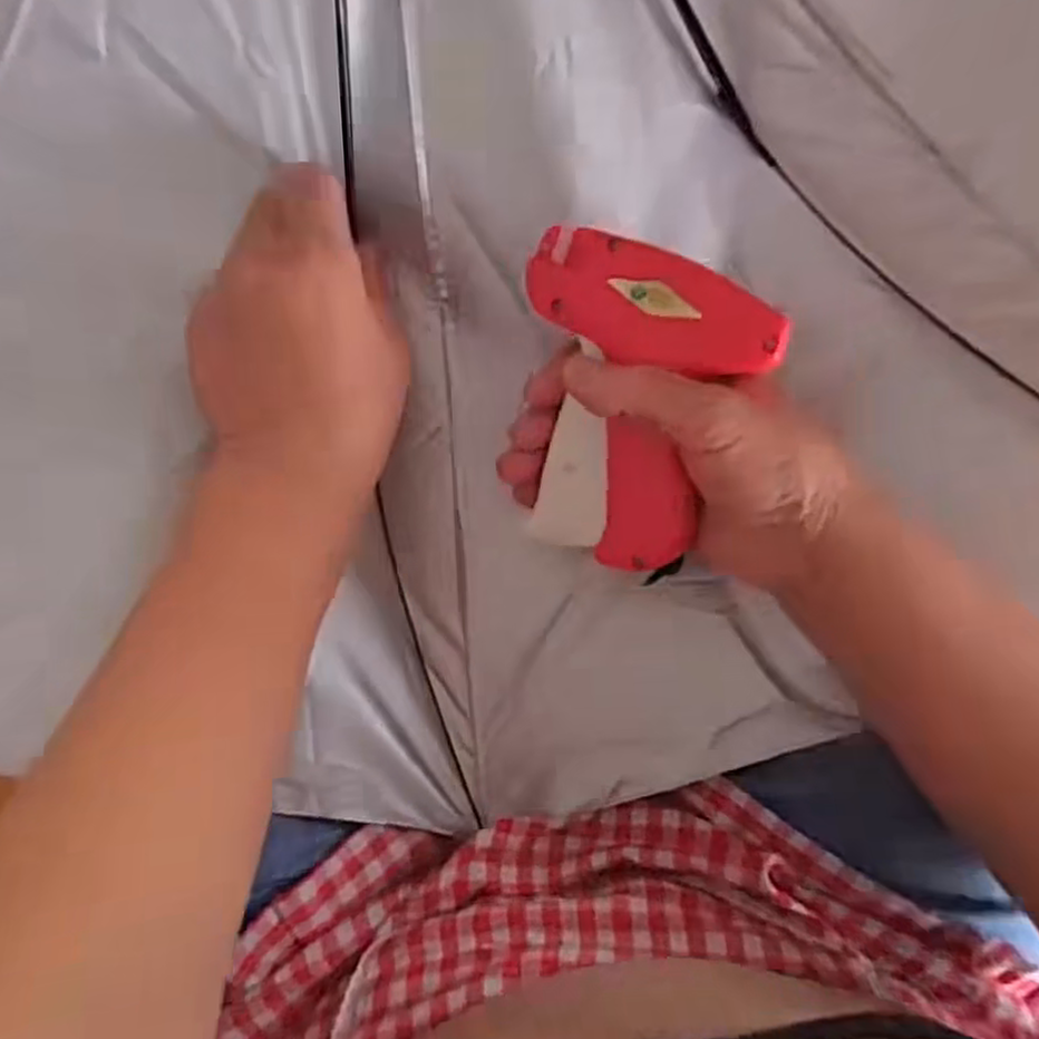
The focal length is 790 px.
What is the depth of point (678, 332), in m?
0.30
